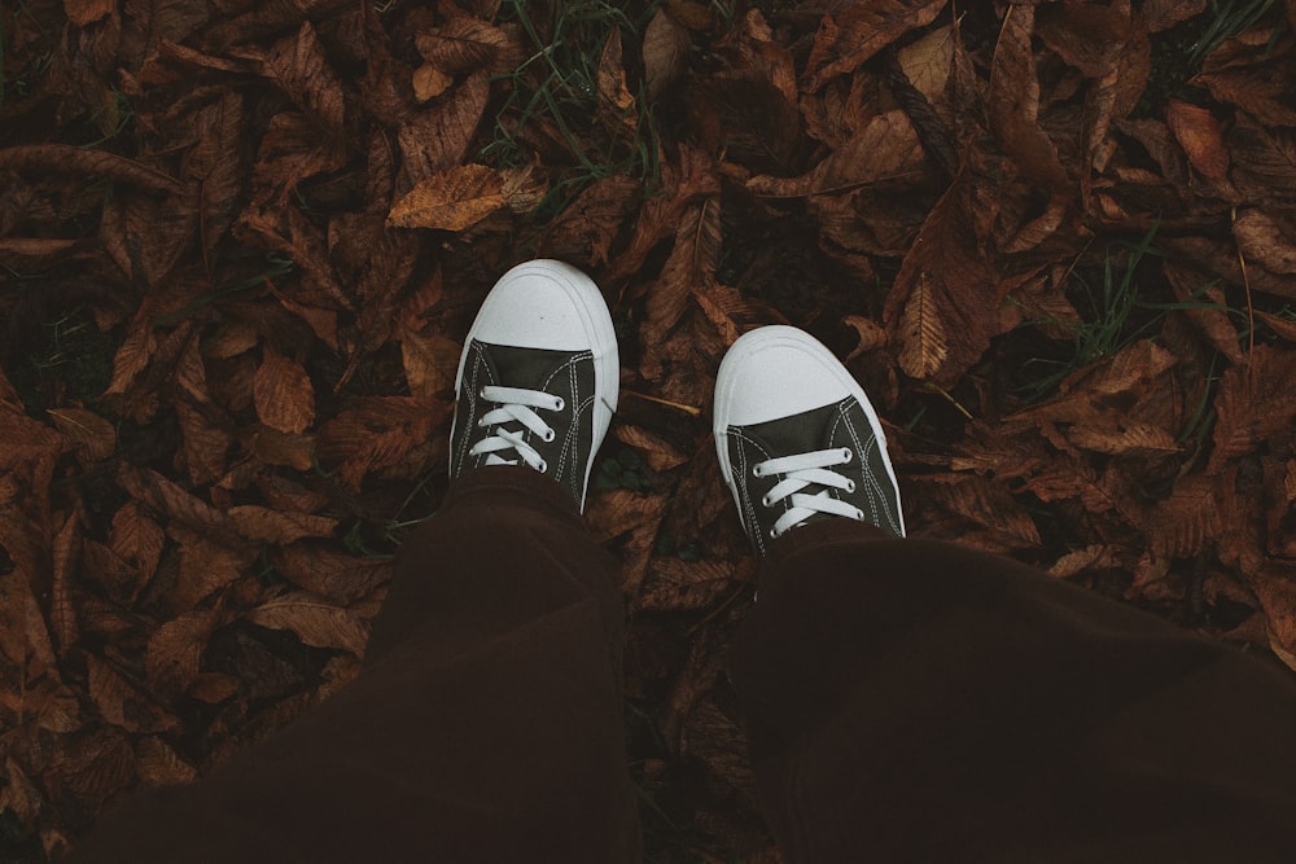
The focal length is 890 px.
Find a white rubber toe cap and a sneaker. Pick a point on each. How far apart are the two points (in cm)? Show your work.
White rubber toe cap: at (776, 377), depth ≈ 57.1 cm
Sneaker: at (538, 376), depth ≈ 59.9 cm
Gap across the image ≈ 15.7 cm
Depth gap = 59.9 - 57.1 = 2.8 cm
Straight-line distance = sqrt(gap across the image^2 + depth gap^2) = sqrt(15.7^2 + 2.8^2) = 15.9 cm
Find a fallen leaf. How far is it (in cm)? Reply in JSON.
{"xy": [944, 294], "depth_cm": 54.0}
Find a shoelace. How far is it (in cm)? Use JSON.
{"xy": [802, 479], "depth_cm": 58.1}
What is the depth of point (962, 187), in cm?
52.8
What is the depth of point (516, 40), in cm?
54.7
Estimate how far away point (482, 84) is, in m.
0.550
